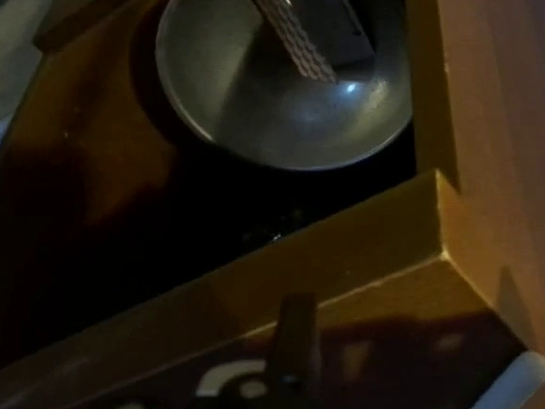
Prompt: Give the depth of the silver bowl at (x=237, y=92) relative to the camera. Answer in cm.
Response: I'd estimate 57.5 cm.

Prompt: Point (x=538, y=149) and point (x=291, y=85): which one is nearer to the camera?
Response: The closer one is point (x=538, y=149).

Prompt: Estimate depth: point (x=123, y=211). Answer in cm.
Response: Close to 60.5 cm.

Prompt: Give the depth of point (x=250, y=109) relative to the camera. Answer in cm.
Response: It's roughly 57.7 cm from the lens.

